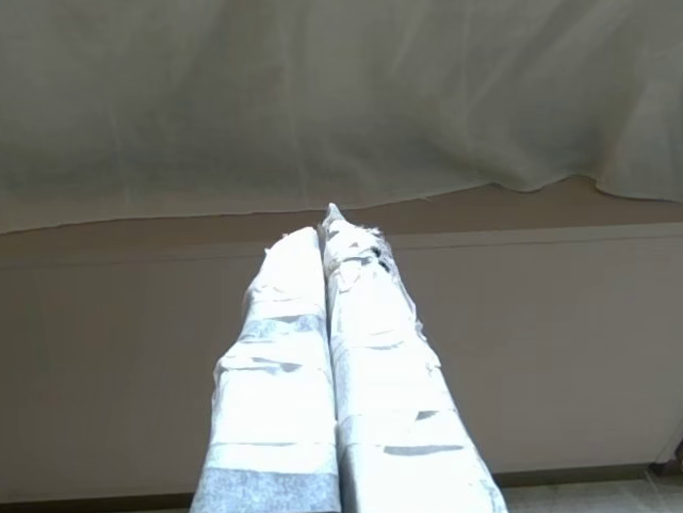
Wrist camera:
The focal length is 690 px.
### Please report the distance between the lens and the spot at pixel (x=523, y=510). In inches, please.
32.1 in

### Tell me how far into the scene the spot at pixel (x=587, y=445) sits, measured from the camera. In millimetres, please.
796 mm

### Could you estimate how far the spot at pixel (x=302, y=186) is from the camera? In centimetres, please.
59.7 cm

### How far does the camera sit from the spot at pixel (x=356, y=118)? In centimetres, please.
58.5 cm

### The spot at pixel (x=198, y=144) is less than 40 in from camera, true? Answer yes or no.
yes

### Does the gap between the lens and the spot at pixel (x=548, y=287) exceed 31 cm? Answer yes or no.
yes

